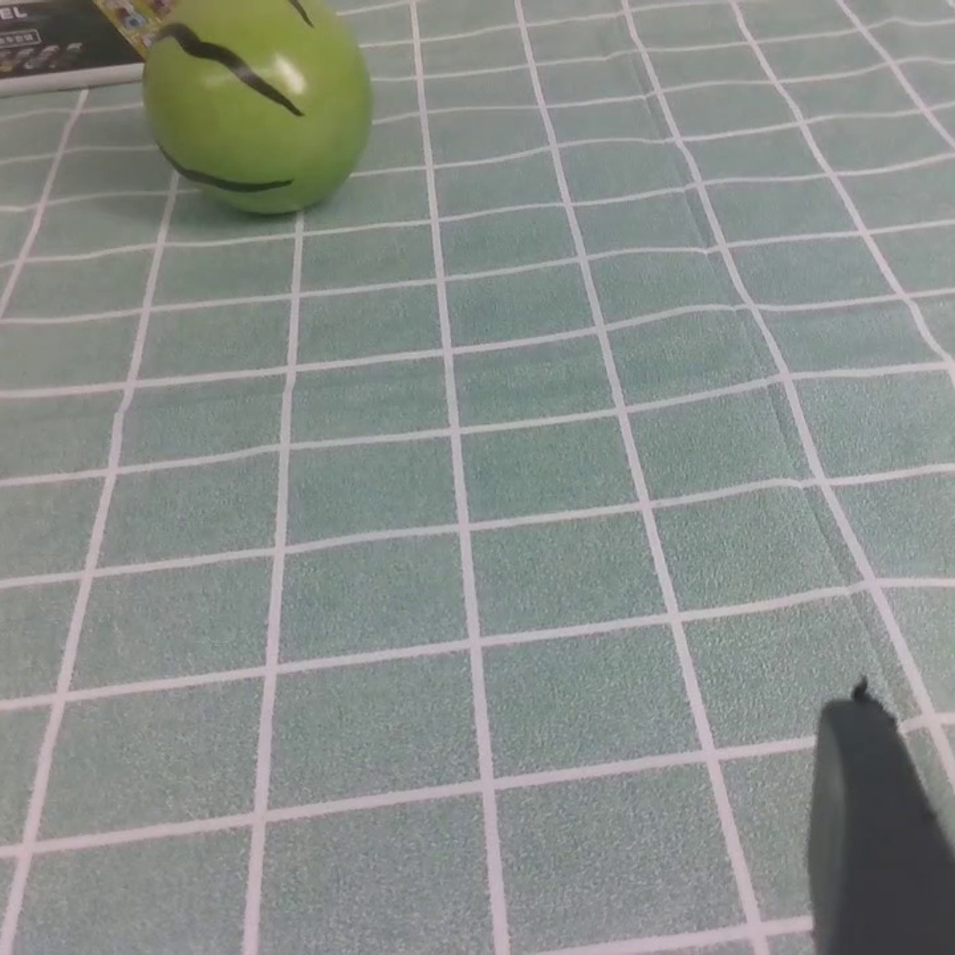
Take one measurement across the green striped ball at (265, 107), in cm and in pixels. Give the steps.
Actual size ≈ 7.6 cm
Endpoints: (145, 107), (372, 107)
Size in the image = 372 − 145 = 227 px
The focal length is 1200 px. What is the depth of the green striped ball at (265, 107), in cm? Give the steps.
Depth = focal length × actual size / size in the image = 1200 × 7.6 / 227 = 40.2 cm
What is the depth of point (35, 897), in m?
0.248
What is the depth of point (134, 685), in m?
0.287
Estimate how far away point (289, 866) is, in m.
0.249
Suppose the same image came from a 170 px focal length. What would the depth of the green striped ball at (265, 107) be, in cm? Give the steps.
Depth = focal length × actual size / size in the image = 170 × 7.6 / 227 = 5.7 cm
